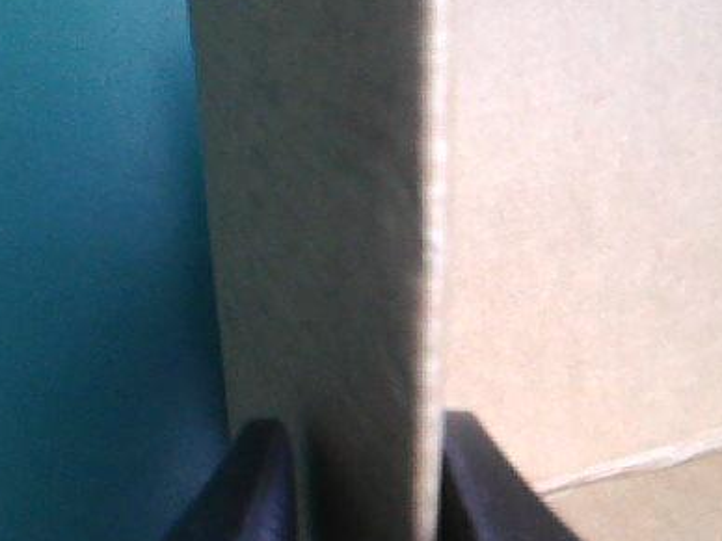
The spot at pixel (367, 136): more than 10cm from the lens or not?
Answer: No.
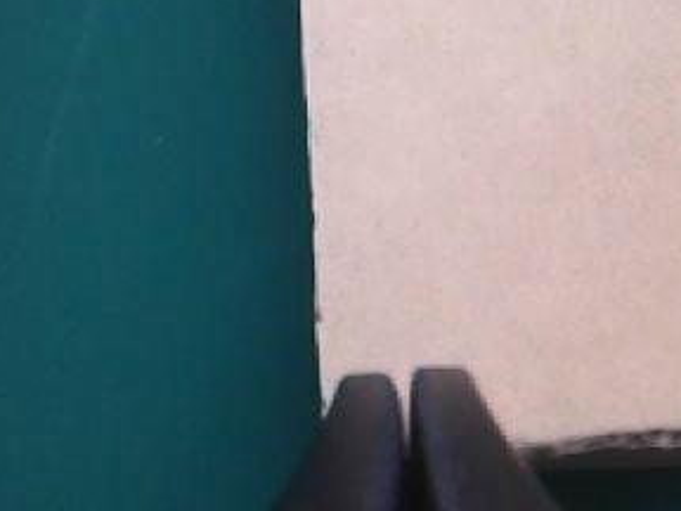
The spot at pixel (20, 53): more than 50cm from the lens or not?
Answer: No.
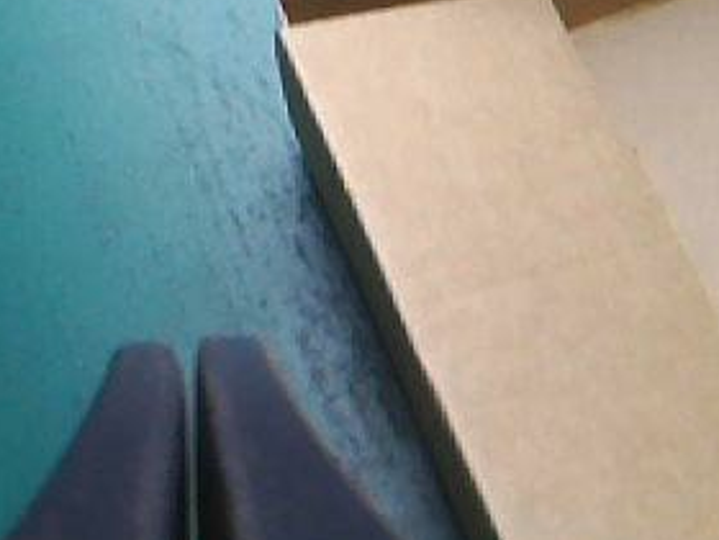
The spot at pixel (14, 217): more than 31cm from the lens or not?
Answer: Yes.
